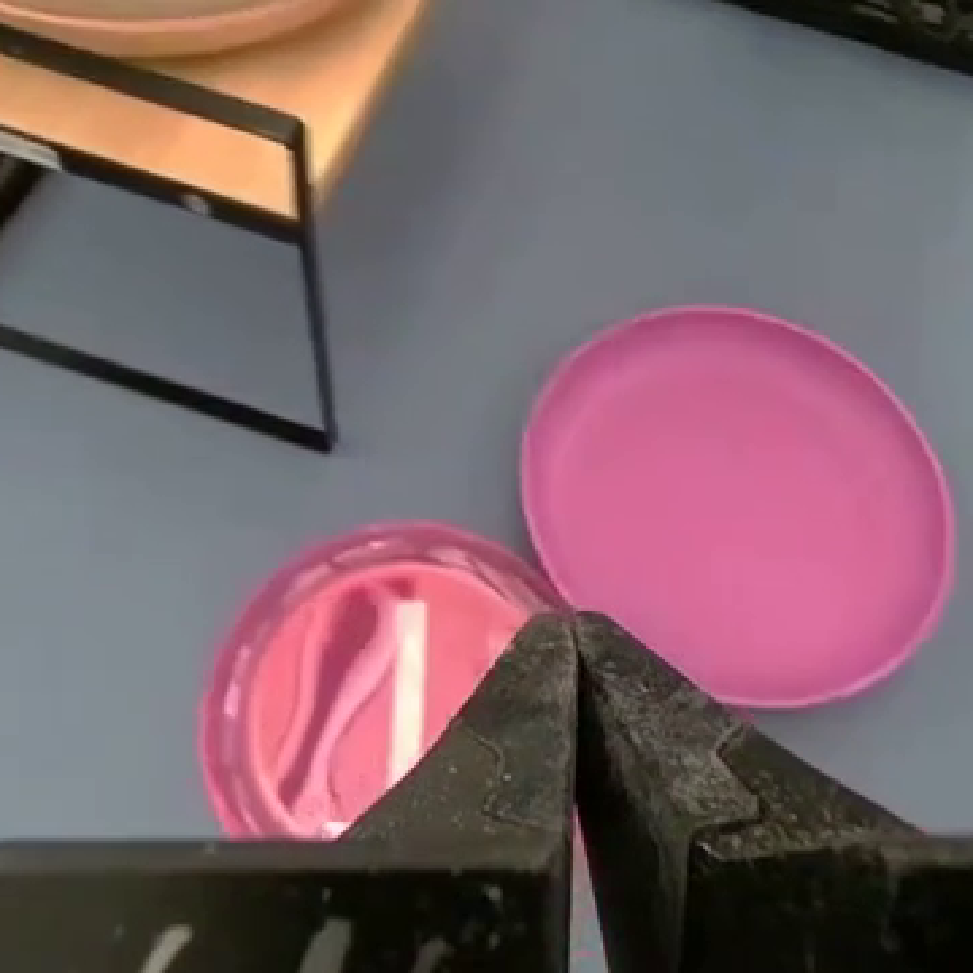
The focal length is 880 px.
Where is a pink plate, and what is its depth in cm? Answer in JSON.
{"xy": [744, 501], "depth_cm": 40.7}
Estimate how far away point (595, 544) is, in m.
0.39
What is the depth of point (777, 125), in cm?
51.7
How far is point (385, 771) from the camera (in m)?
0.34
